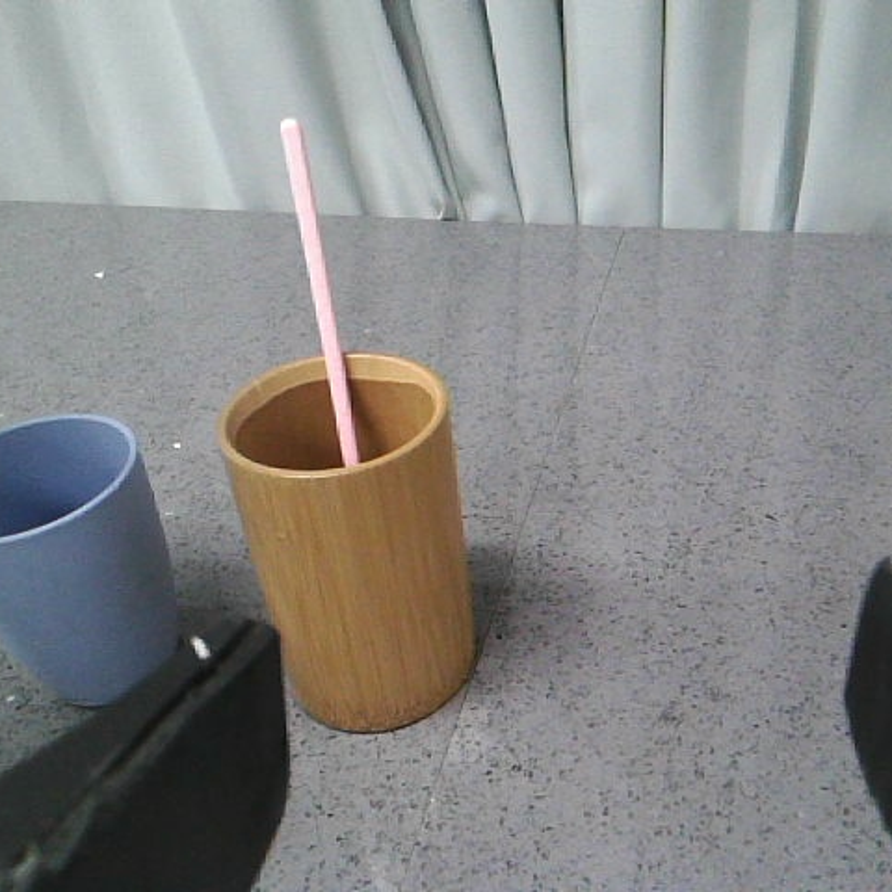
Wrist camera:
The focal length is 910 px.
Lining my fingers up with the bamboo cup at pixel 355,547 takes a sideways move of 6.8 centimeters to the left.
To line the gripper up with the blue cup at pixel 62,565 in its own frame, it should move 17.6 centimeters to the left and 9.2 centimeters down.
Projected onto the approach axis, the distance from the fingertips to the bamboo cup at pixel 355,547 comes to 18.1 centimeters.
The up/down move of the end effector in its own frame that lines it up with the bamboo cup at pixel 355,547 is 7.9 centimeters down.
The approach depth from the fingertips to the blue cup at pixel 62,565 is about 19.3 centimeters.
